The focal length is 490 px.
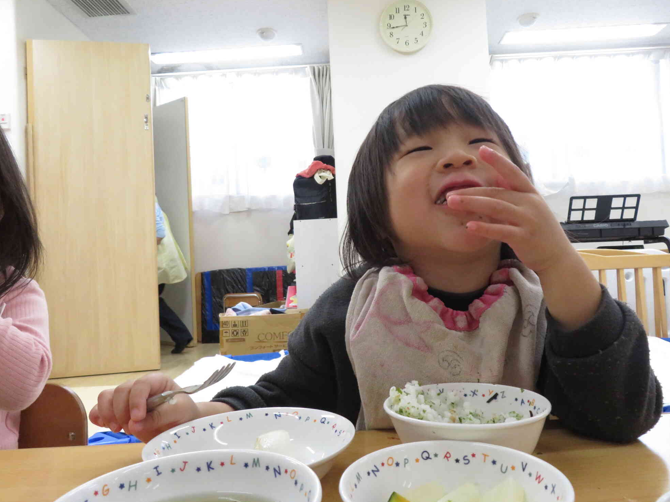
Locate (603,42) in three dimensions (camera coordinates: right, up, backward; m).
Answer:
(2.51, 1.95, -4.62)

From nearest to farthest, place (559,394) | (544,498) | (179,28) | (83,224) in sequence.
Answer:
(544,498) → (559,394) → (83,224) → (179,28)

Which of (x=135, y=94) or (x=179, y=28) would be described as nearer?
(x=135, y=94)

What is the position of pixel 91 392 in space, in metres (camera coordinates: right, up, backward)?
(-1.39, -0.81, -2.83)

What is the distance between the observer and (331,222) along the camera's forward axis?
349cm

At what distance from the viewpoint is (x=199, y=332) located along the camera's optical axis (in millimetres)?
4635

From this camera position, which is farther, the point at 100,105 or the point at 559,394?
the point at 100,105

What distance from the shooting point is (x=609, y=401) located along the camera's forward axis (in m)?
0.53

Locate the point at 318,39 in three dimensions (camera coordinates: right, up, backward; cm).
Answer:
(-14, 187, -437)

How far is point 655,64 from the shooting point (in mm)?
4679

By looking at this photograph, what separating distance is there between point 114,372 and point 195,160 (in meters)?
2.24

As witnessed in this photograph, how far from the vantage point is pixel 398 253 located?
80cm

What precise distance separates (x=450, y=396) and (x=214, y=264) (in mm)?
4597

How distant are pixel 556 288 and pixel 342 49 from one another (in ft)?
10.6

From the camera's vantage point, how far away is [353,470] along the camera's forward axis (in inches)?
14.0

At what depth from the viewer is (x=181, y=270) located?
421 centimetres

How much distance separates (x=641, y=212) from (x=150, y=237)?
4.37 meters

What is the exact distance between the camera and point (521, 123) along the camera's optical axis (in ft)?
15.4

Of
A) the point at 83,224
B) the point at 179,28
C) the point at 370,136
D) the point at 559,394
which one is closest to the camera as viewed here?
the point at 559,394

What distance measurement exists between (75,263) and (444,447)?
3.48m

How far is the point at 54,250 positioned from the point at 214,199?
5.71 ft

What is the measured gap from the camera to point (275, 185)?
4.82 metres

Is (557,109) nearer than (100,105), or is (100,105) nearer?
(100,105)
